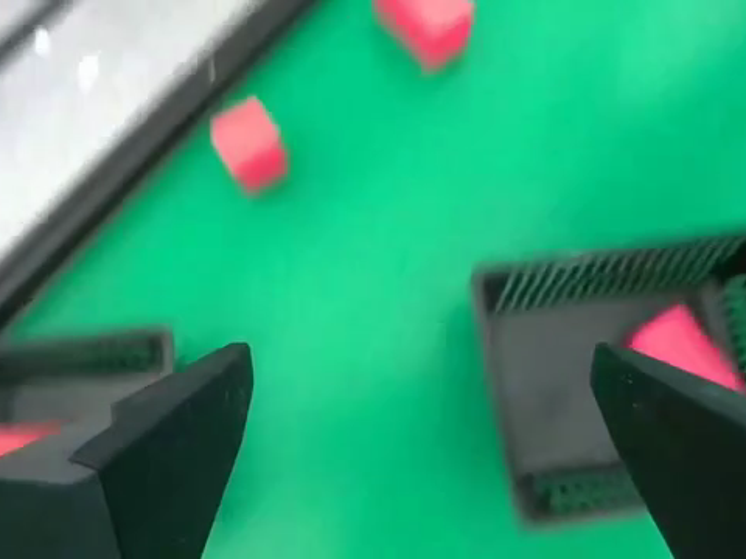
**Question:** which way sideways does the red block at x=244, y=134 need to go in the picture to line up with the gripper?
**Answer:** right

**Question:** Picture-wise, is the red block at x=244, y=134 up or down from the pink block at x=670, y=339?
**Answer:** up

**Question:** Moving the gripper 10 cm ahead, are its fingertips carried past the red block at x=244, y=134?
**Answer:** nope

